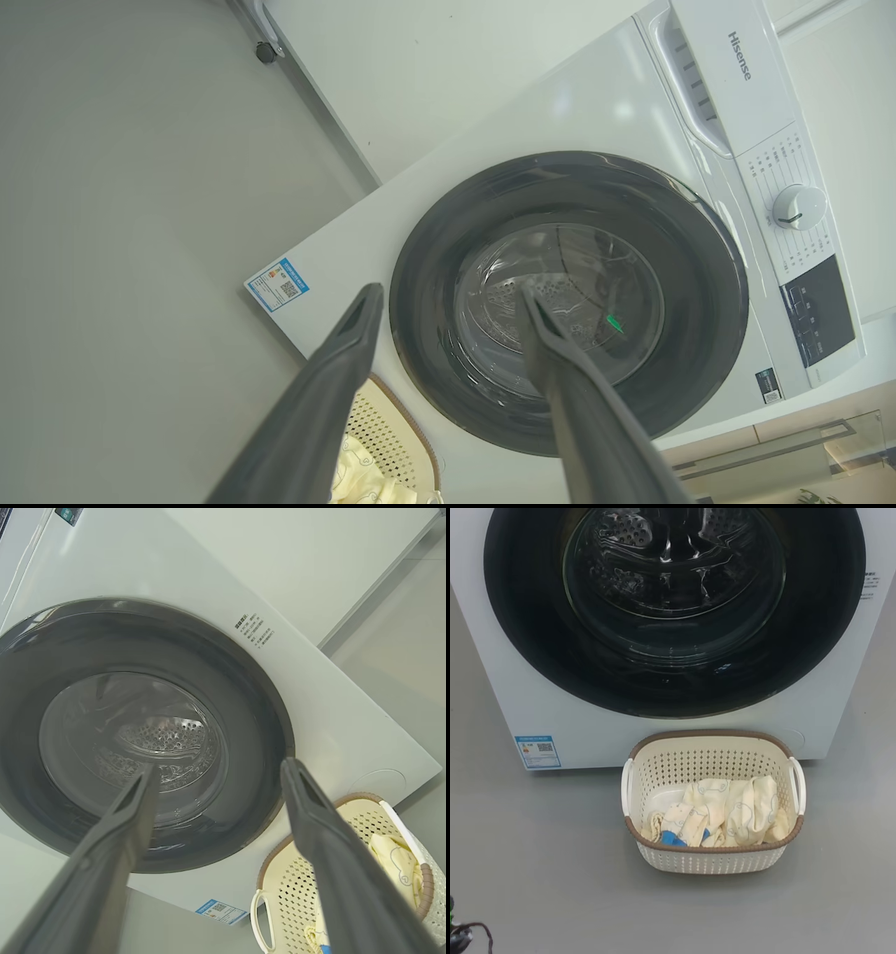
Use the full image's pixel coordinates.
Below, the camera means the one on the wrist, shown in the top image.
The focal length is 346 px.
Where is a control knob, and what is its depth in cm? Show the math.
Location: (798, 207)
Edge pixels: (773, 203), (825, 211)
Size in pixels = sqrt((825 - 773)**2 + (211 - 203)**2) = 53 px
Physical size ~ 5.9 cm
Distance = focal length * physical size / size in pixels = 346 * 5.9 / 53 = 38.5 cm
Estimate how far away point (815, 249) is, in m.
0.412
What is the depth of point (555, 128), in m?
0.413
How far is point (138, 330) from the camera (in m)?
0.477
